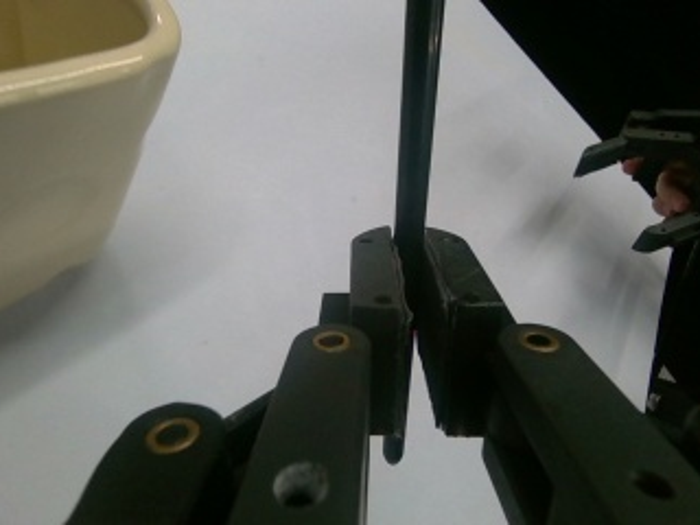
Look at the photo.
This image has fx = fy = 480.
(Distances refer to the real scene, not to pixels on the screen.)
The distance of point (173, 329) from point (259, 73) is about 18.0 centimeters.
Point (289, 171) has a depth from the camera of 27.1 centimeters.
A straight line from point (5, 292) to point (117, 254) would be 4.8 centimeters long.
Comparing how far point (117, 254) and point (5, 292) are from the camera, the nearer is point (5, 292).
